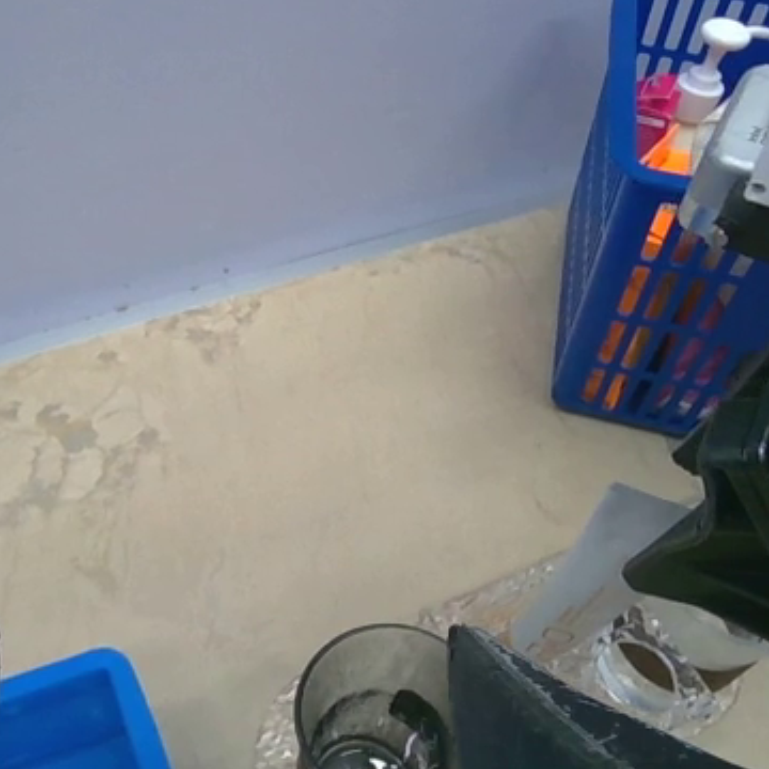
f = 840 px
lateral gap to the dark cup = 5.9 centimeters right
TCP to the dark cup along tool axis = 10.9 centimeters
